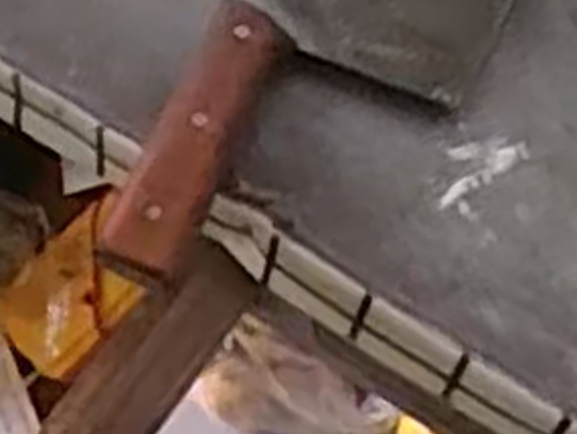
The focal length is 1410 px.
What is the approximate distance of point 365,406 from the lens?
4.219 feet

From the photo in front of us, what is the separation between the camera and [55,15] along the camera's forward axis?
0.56 meters

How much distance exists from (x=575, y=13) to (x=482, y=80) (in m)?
0.05

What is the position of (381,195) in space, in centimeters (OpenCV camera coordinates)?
(3.5, -0.8, 53.0)

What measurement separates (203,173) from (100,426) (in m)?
0.16

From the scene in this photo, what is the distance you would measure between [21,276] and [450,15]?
10.71 inches

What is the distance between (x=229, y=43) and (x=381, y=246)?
95 mm

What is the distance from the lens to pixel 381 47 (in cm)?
54.9

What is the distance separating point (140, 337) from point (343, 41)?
0.15m

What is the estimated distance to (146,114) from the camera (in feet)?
1.79

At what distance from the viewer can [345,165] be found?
0.54 metres

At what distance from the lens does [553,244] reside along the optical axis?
1.718 ft

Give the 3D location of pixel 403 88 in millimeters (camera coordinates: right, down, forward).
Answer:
(45, -50, 546)

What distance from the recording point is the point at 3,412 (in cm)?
68.4

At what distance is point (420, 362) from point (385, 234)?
5.0 centimetres

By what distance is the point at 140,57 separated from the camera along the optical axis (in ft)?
1.82

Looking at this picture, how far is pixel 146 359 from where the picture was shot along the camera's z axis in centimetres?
61.3

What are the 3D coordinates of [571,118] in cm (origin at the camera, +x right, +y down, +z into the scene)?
(11.0, -3.8, 54.4)
